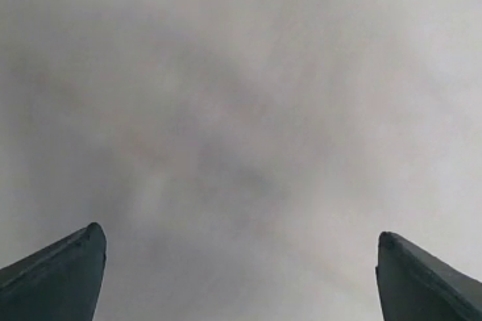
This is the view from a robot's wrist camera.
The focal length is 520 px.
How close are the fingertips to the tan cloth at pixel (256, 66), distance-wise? 8.3 centimeters.
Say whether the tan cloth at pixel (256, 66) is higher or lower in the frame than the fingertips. Higher.
